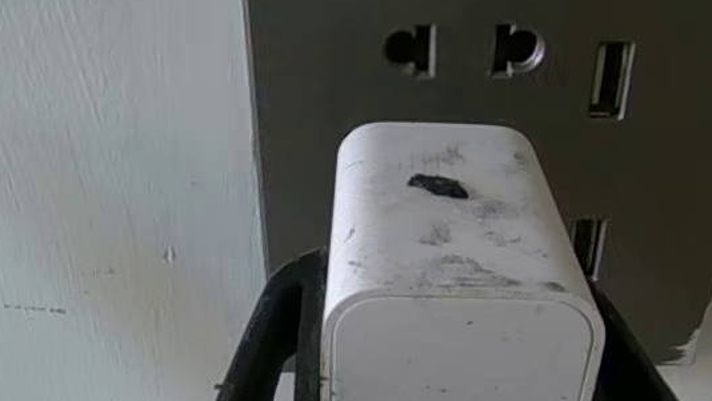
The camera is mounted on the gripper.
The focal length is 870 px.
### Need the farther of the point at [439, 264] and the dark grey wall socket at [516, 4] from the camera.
The dark grey wall socket at [516, 4]

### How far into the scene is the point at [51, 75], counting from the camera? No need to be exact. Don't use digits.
One hundred seventy millimetres

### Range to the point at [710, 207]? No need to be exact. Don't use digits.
One hundred seventy-four millimetres

